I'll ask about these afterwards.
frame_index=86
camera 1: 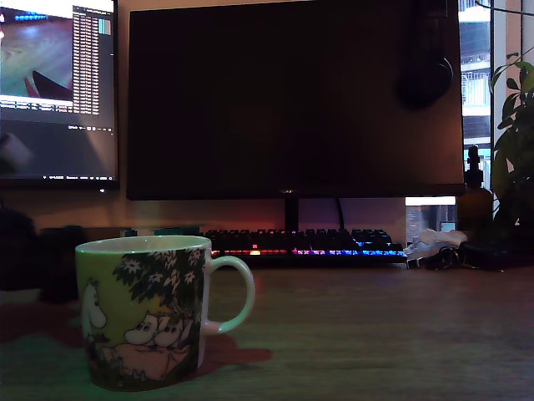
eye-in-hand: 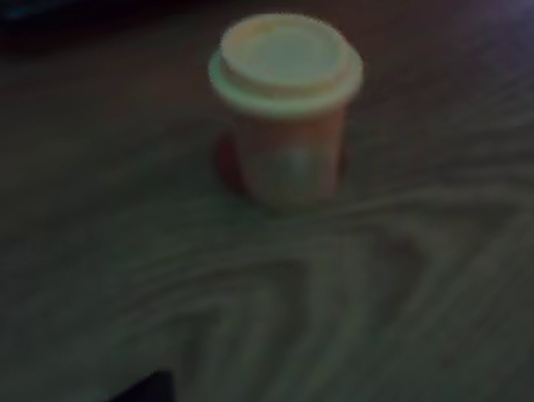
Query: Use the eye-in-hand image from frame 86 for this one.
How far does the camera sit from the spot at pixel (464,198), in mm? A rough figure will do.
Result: 207 millimetres.
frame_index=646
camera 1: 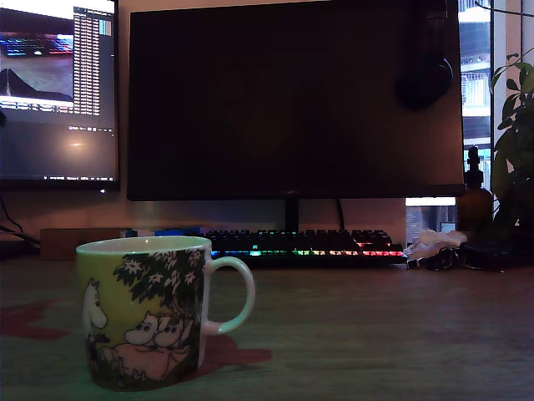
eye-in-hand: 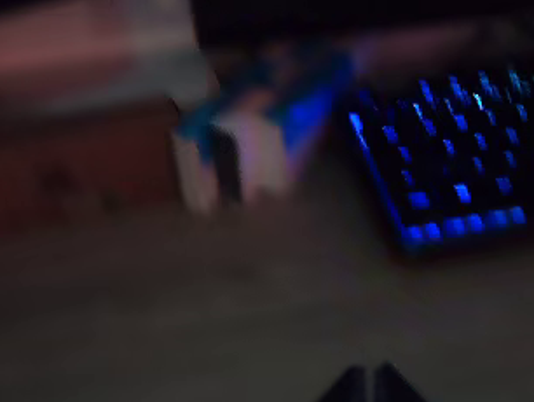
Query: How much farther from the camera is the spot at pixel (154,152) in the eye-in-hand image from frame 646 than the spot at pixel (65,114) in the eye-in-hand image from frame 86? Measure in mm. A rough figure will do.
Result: 220 millimetres.
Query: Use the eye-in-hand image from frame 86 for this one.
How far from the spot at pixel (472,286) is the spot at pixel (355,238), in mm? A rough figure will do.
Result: 32 millimetres.
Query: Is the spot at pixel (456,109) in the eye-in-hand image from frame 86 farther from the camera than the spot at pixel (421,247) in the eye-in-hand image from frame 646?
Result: No.
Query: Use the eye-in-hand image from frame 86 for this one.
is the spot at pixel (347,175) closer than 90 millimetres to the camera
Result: No.
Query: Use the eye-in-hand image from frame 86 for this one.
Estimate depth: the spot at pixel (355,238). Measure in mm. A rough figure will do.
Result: 197 millimetres.
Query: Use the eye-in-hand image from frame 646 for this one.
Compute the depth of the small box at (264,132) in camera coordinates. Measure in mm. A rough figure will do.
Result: 449 millimetres.
